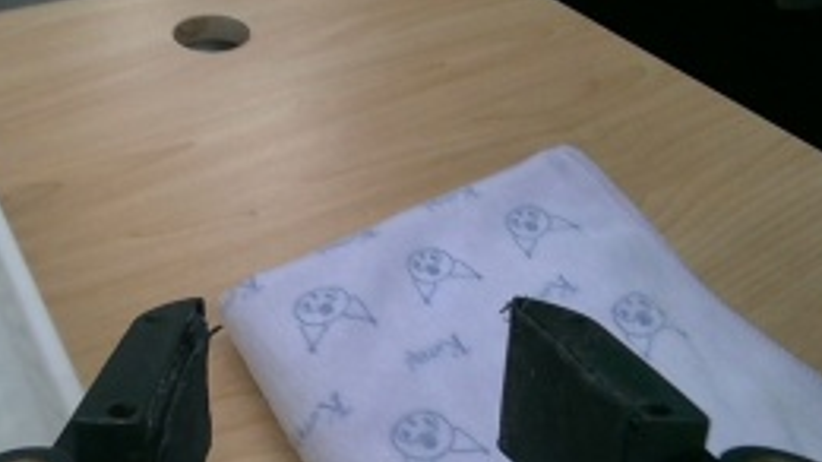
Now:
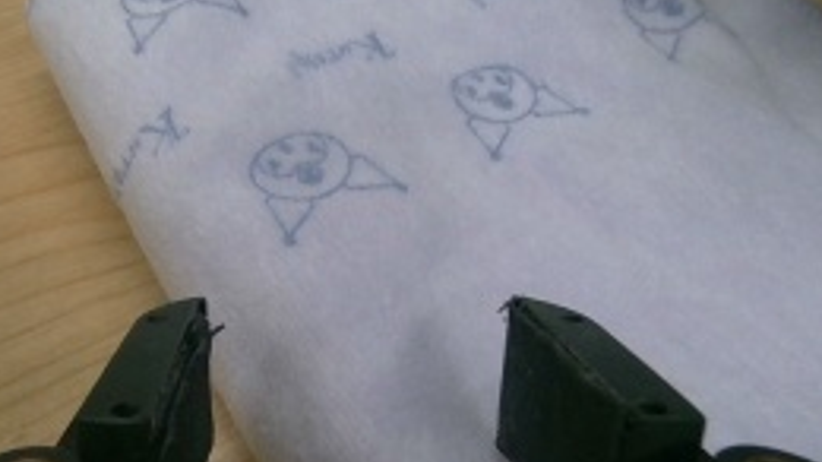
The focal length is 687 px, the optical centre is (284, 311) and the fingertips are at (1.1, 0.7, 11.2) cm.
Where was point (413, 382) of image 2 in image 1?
out of view
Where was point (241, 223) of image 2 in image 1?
out of view
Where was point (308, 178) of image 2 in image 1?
[428, 444]
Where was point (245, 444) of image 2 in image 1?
out of view
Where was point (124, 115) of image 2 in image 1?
[306, 395]
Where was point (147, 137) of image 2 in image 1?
[323, 411]
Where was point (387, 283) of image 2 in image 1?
out of view
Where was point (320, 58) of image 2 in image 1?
[425, 355]
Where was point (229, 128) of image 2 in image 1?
[375, 407]
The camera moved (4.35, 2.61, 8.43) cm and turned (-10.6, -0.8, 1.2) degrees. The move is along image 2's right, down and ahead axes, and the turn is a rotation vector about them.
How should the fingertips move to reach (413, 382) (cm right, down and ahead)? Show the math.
Same point in image 1: out of view, so can't triangulate
Depth by eye ≈ 11.2 cm
Right of the camera = (x - centre x) × depth / focal length = (413 - 284) × 11.2 / 687 = 2.1 cm
Down from the camera = (y - centre y) × depth / focal length = (382 - 311) × 11.2 / 687 = 1.2 cm
From the fingertips = (right, down, depth) - fingertips = (2.1, 1.2, 11.2) - (1.1, 0.7, 11.2) = (1.0, 0.5, 0.0) cm
Between the fingers? yes
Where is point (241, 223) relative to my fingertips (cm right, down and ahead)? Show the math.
Same point in image 1: out of view, so can't triangulate
Depth by eye ≈ 12.7 cm
Right of the camera = (x - centre x) × depth / focal length = (241 - 284) × 12.7 / 687 = -0.8 cm
Down from the camera = (y - centre y) × depth / focal length = (223 - 311) × 12.7 / 687 = -1.6 cm
From the fingertips = (right, down, depth) - fingertips = (-0.8, -1.6, 12.7) - (1.1, 0.7, 11.2) = (-1.9, -2.3, 1.5) cm
Between the fingers? no
